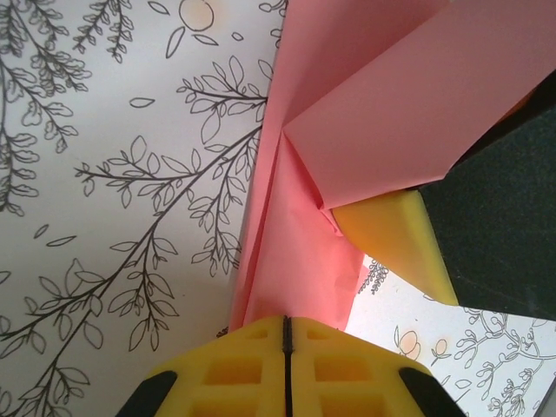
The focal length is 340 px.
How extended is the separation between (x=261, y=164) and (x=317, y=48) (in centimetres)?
4.1

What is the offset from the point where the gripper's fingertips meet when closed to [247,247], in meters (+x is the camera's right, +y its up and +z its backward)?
(-0.012, 0.023, -0.004)

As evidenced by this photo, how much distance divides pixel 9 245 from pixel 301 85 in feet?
0.28

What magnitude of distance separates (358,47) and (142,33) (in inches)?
2.61

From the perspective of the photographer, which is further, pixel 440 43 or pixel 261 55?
pixel 261 55

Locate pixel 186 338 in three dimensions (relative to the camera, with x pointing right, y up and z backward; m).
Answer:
(-0.026, -0.035, -0.091)

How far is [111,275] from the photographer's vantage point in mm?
82

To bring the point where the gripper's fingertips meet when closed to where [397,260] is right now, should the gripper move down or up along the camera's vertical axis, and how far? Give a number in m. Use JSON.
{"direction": "up", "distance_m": 0.021}

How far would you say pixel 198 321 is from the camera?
92 millimetres

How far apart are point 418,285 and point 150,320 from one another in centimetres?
6.9

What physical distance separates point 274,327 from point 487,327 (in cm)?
12.5

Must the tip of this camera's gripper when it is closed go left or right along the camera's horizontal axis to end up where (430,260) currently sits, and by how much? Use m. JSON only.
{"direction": "right", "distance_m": 0.032}

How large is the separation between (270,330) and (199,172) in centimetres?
4.4

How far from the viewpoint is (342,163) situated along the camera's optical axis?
8.6 centimetres

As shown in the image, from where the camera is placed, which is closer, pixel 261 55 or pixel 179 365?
pixel 179 365

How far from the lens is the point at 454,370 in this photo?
146mm

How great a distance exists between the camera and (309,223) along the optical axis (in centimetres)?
10.2

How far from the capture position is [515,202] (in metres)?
0.06

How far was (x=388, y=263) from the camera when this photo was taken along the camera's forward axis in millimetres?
94

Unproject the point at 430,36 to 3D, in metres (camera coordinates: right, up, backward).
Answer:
(0.033, 0.038, -0.074)

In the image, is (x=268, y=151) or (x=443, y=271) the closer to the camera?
(x=443, y=271)

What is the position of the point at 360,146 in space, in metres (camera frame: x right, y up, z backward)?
(0.019, 0.015, -0.082)

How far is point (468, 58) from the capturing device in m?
0.07

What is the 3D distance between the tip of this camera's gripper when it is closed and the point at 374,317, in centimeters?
4.3

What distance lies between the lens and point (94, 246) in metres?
0.08
